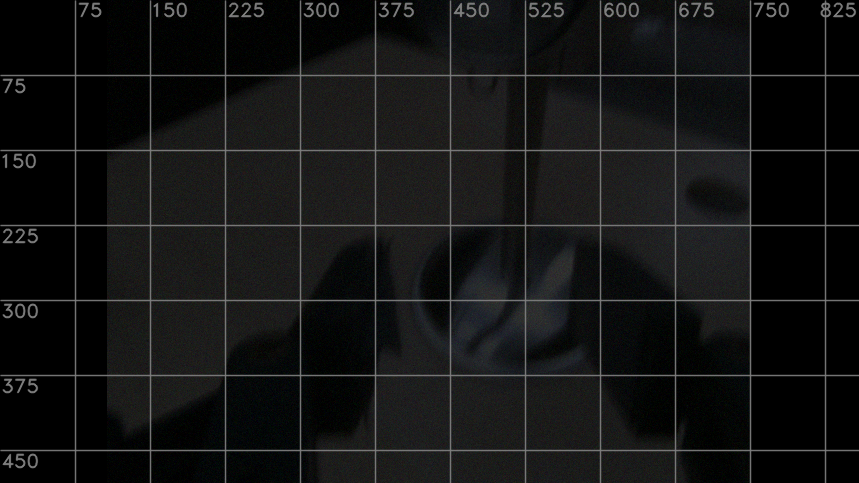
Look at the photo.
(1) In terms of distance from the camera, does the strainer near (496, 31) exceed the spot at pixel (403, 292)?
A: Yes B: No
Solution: B
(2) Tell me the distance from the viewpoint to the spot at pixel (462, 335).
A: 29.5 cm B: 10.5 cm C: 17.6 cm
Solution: A
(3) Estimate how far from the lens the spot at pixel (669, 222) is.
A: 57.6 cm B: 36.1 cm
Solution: B
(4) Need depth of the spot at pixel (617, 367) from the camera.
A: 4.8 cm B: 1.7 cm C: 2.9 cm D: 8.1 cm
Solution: D
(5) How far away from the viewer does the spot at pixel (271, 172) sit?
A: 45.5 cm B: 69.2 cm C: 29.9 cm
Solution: A
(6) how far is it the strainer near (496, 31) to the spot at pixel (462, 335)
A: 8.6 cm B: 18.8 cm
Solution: B
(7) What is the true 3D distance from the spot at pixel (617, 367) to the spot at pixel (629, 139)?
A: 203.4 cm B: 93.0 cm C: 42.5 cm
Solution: C
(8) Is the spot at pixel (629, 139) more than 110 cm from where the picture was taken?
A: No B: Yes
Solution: A
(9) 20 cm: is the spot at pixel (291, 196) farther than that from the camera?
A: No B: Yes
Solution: B
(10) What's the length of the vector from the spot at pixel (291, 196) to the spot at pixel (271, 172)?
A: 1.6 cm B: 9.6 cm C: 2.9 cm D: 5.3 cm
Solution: D
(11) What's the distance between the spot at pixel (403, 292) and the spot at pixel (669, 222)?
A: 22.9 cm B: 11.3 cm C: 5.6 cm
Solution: A
